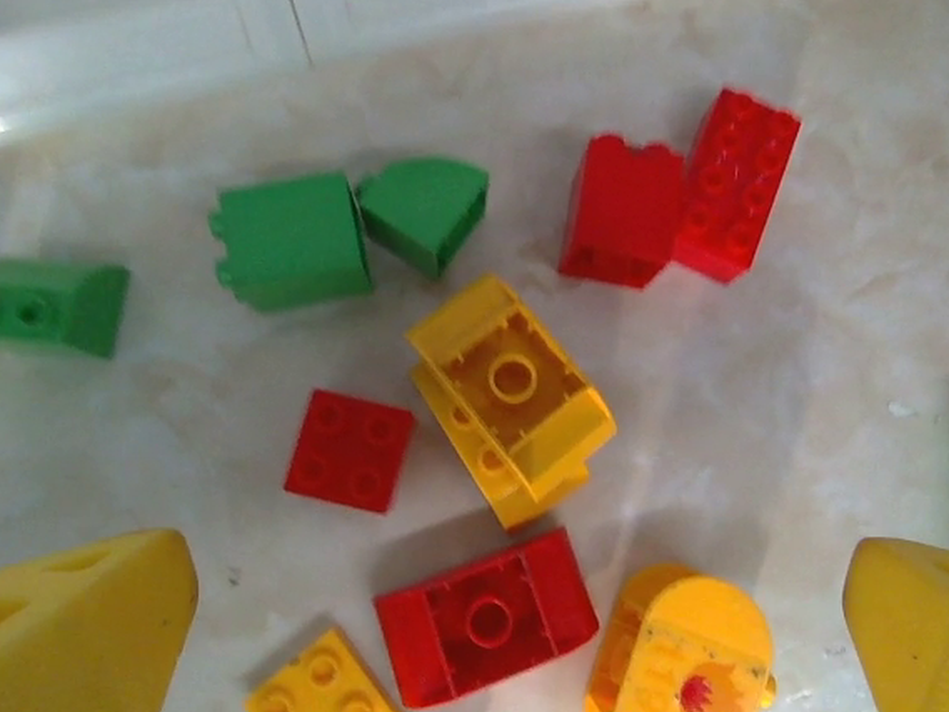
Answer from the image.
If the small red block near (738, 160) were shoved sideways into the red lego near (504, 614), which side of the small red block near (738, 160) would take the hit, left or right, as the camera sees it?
Left.
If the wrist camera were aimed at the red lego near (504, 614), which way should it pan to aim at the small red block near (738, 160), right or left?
Right.
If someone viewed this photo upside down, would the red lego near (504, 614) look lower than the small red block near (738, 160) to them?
No.
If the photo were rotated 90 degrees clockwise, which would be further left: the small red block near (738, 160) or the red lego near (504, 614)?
The red lego.
